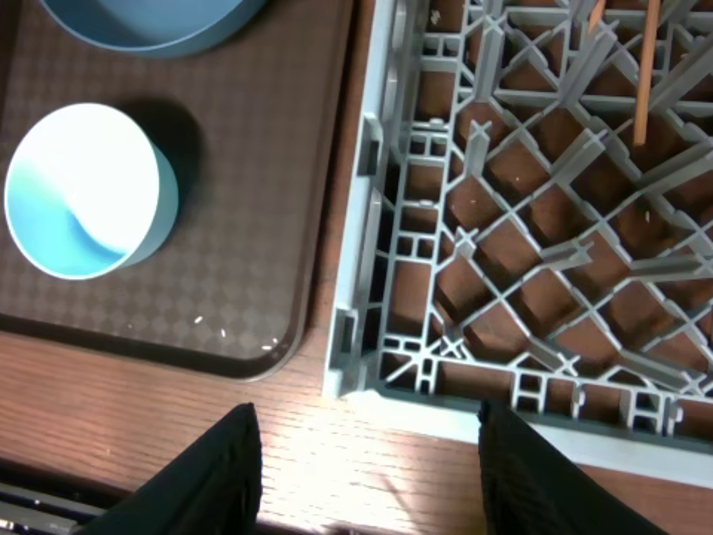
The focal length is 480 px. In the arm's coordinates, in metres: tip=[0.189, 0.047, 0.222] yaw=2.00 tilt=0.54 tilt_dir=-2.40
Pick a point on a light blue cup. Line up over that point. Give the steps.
Light blue cup: at (91, 193)
Spot straight below the gripper: (421, 347)
Offset right in the picture ≈ -0.249 m
Offset up in the picture ≈ 0.109 m
Picture right, in the arm's axes = (cos(yaw), sin(yaw)) = (cos(2.00), sin(2.00)) = (-0.416, 0.909)
Picture up, in the arm's axes = (-sin(yaw), cos(yaw)) = (-0.909, -0.416)
Move = offset right × picture right + offset up × picture up = -0.249 × (-0.416, 0.909) + 0.109 × (-0.909, -0.416) = (0.005, -0.272) m
Target = tip + move = (0.189, 0.047) + (0.005, -0.272) = (0.194, -0.225) m
Distance to move = √(0.005² + (-0.272)²) = 0.272 m
Already lined up (within 0.02 m)? 0.272 ≥ 0.02, so no
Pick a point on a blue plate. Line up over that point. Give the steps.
Blue plate: at (158, 28)
Spot straight below the gripper: (421, 347)
Offset right in the picture ≈ -0.199 m
Offset up in the picture ≈ 0.235 m
Picture right, in the arm's axes = (cos(yaw), sin(yaw)) = (cos(2.00), sin(2.00)) = (-0.416, 0.909)
Picture up, in the arm's axes = (-sin(yaw), cos(yaw)) = (-0.909, -0.416)
Move = offset right × picture right + offset up × picture up = -0.199 × (-0.416, 0.909) + 0.235 × (-0.909, -0.416) = (-0.131, -0.279) m
Target = tip + move = (0.189, 0.047) + (-0.131, -0.279) = (0.058, -0.232) m
Distance to move = √((-0.131)² + (-0.279)²) = 0.308 m
Already lined up (within 0.02 m)? 0.308 ≥ 0.02, so no
